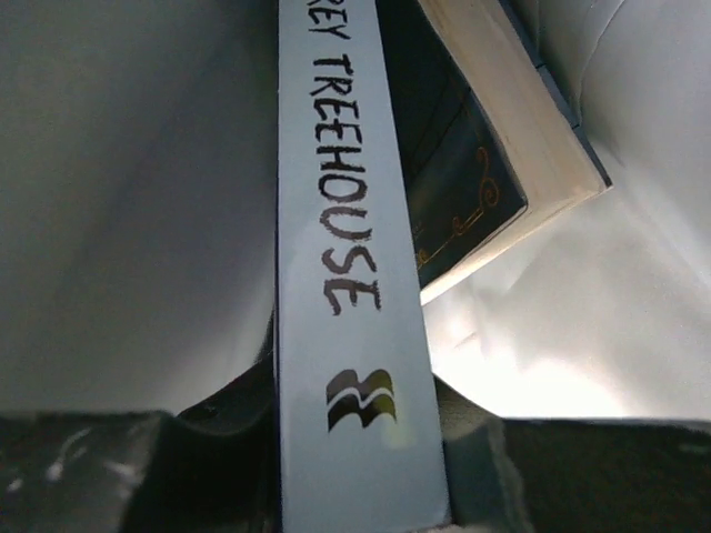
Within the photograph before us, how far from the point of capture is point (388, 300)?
0.08m

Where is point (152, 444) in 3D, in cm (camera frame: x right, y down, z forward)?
(-1.6, 1.4, 3.4)

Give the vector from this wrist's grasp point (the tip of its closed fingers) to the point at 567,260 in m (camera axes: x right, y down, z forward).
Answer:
(0.084, -0.024, 0.015)

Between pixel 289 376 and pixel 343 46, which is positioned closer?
pixel 289 376

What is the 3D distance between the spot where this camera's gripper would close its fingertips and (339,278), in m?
0.07

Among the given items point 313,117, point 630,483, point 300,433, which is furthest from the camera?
point 313,117

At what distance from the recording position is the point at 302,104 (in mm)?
99

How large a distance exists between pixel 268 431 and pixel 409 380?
2.4cm

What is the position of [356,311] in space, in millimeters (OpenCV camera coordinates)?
(0, 7, 77)

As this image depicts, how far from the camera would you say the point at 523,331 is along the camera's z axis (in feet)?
0.62

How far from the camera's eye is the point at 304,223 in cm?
8.4

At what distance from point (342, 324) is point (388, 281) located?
13mm

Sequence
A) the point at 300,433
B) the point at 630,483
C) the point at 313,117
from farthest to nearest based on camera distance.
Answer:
1. the point at 313,117
2. the point at 300,433
3. the point at 630,483

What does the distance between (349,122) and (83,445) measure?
3.27 inches

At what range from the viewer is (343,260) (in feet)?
0.27

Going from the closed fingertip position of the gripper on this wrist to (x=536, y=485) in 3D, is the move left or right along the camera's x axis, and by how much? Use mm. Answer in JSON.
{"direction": "right", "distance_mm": 17}

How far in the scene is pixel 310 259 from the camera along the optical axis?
8.1 centimetres

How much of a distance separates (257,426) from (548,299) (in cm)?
14.4

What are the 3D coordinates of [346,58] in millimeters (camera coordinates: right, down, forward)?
(-2, -53, 108)

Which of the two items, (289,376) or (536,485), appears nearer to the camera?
(536,485)

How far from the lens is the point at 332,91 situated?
4.04 inches

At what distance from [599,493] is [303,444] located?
0.142 feet

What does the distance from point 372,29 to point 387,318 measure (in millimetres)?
81

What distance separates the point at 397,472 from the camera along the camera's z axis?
0.07 metres

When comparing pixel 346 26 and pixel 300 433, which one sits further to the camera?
pixel 346 26

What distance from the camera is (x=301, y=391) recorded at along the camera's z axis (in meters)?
0.07
